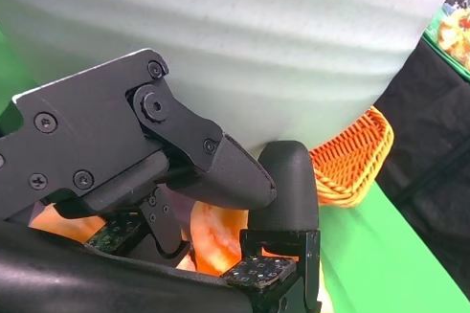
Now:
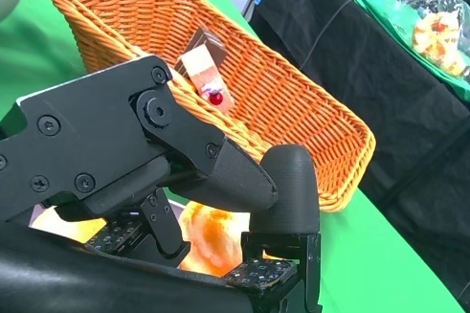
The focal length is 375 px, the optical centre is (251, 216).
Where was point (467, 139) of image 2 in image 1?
out of view
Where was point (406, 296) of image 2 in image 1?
[422, 298]
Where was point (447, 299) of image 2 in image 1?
[463, 303]
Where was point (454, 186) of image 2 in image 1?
out of view
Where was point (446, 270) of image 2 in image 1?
[458, 274]
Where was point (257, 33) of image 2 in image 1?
hidden
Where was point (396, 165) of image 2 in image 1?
[413, 164]
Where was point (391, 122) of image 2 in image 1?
[411, 120]
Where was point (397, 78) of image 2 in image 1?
[420, 74]
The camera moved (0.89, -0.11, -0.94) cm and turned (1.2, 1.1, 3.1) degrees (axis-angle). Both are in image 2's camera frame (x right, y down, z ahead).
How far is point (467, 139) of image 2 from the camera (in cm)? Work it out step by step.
In image 1: out of view, so can't triangulate
Depth by eye ≈ 74.6 cm
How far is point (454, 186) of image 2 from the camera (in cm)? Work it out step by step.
In image 1: out of view, so can't triangulate
Depth by eye ≈ 77.2 cm
